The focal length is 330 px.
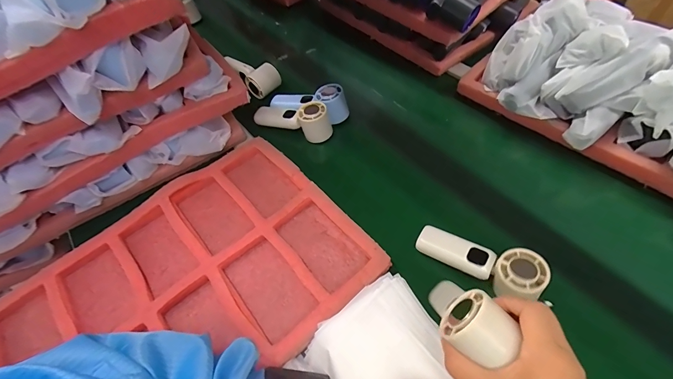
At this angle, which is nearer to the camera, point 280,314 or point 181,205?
point 280,314

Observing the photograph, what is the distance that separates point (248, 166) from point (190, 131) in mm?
113

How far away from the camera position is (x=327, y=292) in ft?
1.37

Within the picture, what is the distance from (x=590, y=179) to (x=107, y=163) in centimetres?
78.0

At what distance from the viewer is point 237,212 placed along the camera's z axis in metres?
0.51

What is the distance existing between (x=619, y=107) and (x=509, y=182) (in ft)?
0.66

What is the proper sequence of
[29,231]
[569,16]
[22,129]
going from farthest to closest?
[569,16] > [29,231] > [22,129]

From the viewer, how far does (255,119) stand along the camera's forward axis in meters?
0.64

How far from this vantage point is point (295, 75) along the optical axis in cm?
152.0

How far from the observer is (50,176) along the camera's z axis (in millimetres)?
463

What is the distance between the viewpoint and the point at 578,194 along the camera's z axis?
572 mm

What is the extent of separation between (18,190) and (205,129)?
262mm

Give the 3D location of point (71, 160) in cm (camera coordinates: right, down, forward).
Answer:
(-38.3, -4.1, 47.0)

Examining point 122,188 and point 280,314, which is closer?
point 280,314

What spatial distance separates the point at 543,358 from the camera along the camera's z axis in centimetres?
23.9

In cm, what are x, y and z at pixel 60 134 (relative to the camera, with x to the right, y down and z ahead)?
(-38.1, -7.5, 44.9)

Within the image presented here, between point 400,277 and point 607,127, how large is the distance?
0.39m

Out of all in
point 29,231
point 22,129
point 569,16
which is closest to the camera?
point 22,129

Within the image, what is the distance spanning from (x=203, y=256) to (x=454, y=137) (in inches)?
21.11

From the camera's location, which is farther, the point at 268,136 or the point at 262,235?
the point at 268,136

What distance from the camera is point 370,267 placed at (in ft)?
1.41

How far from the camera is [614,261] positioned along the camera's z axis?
22.46 inches

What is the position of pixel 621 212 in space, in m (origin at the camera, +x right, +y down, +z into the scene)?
(0.470, 0.038, 0.537)
